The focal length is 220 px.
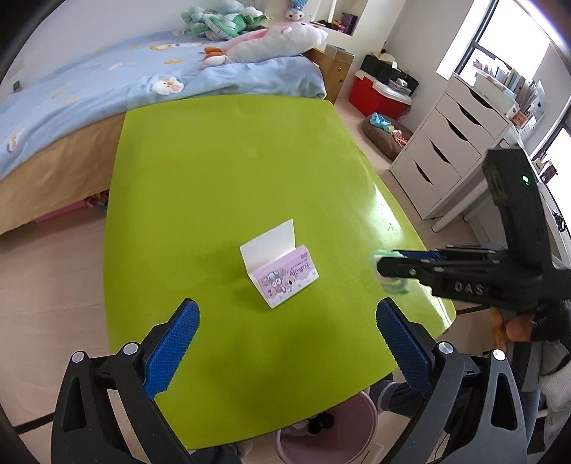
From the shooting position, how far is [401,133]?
48.63 inches

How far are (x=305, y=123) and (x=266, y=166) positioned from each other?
0.18m

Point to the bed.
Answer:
(89,89)

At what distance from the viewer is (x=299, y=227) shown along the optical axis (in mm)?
273

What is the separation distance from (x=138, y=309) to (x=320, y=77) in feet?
2.04

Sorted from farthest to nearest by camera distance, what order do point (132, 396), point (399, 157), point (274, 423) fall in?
point (399, 157)
point (274, 423)
point (132, 396)

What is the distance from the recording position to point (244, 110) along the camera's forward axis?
0.38 meters

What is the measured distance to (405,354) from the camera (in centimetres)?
7.4

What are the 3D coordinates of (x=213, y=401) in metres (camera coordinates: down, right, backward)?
(0.147, -0.069, -0.155)

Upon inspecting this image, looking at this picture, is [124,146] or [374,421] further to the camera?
[374,421]

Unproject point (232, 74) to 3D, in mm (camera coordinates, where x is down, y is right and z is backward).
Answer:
(-399, -134, -399)

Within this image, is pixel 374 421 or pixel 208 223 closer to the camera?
pixel 208 223

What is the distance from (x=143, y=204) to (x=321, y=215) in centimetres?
23.6

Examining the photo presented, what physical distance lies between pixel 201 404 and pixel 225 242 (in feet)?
0.57

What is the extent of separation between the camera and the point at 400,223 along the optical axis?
1.103ft

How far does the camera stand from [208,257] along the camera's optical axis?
225 mm

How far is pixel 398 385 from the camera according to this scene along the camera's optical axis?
40.2 cm

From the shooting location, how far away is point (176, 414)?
137 millimetres
